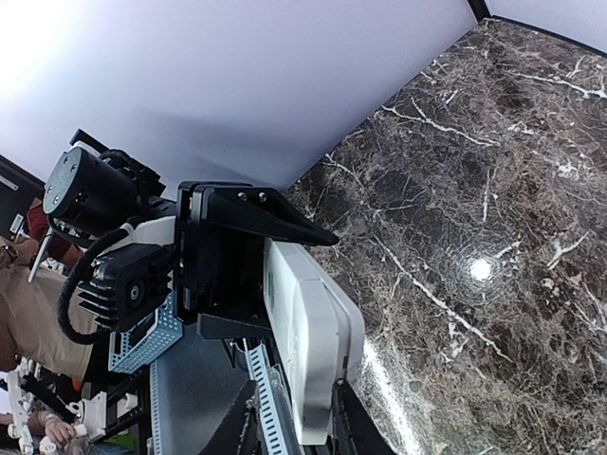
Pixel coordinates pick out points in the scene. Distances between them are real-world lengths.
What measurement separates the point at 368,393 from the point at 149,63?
2.149 feet

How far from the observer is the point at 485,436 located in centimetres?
26.0

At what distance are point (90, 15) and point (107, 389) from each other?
1050mm

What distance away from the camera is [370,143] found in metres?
0.608

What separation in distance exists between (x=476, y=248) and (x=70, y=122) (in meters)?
0.749

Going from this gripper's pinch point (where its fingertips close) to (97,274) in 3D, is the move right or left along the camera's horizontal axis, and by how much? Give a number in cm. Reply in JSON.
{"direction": "left", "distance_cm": 9.2}

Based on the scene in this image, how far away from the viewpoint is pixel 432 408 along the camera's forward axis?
1.042 ft

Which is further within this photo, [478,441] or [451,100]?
[451,100]

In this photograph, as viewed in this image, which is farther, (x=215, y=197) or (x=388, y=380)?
(x=388, y=380)

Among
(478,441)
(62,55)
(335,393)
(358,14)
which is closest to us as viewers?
(335,393)

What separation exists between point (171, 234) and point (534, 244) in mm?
393

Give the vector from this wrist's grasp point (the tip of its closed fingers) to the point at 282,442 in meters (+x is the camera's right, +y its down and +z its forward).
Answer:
(-0.019, 0.270, 0.324)

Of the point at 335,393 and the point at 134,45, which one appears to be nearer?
the point at 335,393

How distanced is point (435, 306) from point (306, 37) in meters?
0.530

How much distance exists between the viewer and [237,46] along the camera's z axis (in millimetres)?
542

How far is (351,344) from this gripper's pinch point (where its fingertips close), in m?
0.024

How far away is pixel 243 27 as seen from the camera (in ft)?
1.710

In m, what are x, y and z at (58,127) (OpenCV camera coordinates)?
(-0.488, -0.208, 0.526)

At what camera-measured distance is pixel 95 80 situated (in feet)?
1.633

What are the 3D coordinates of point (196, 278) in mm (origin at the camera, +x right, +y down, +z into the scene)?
(-62, 32, 199)

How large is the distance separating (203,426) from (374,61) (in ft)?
2.709

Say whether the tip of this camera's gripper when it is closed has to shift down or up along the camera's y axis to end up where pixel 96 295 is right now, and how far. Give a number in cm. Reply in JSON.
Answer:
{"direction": "up", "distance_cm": 2.1}

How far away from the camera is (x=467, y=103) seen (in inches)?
19.22

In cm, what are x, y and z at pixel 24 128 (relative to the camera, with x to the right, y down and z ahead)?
(-57.1, -21.1, 49.9)

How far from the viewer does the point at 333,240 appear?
0.590 ft

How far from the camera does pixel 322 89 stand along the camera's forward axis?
2.083ft

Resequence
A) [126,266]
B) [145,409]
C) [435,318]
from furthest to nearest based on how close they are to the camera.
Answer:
[145,409], [435,318], [126,266]
